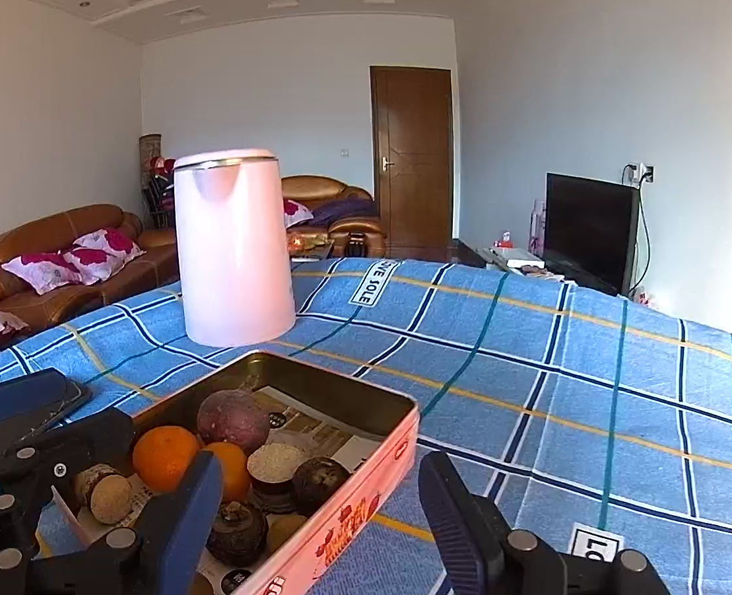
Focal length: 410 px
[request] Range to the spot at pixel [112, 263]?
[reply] ~2.31 m.
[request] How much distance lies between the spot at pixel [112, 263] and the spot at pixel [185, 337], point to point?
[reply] ~2.37 m.
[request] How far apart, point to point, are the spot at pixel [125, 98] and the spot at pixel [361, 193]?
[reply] ~2.78 m.
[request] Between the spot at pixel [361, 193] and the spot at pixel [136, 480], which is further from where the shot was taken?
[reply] The spot at pixel [361, 193].
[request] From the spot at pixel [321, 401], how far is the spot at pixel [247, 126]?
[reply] ~4.34 m.
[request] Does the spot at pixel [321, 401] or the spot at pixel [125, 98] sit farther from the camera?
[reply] The spot at pixel [125, 98].
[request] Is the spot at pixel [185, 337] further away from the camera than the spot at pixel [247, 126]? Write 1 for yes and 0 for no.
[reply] 0
